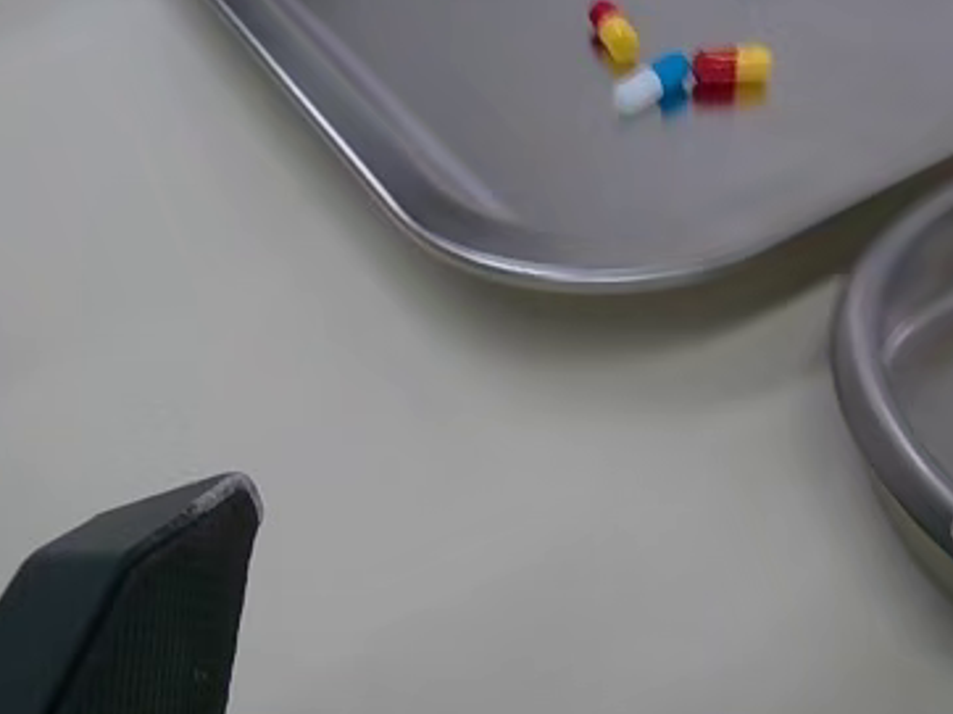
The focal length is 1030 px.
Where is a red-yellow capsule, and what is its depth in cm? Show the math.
Pixel: (720, 67)
Edges: (693, 65), (770, 65)
Apparent size = 770 - 693 = 77 px
Physical size ≈ 1.8 cm
Depth = focal length * physical size / apparent size = 1030 * 1.8 / 77 = 24.1 cm
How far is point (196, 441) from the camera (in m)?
0.19
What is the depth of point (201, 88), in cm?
26.6
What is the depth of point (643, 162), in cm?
22.8
